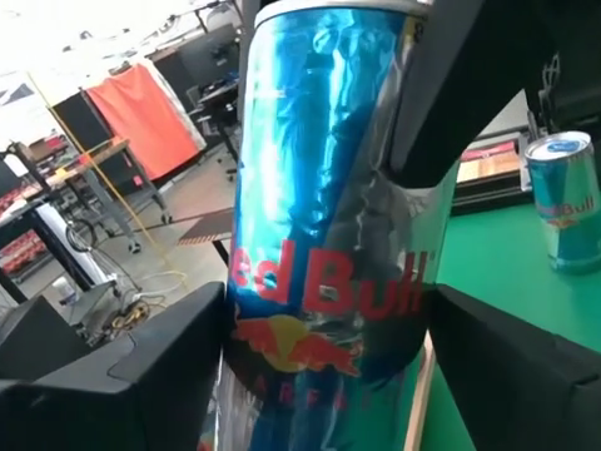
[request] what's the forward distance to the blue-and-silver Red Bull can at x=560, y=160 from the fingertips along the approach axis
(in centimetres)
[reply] ~26 centimetres.
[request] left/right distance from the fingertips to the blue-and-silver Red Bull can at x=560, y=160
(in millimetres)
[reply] 227 millimetres to the right.
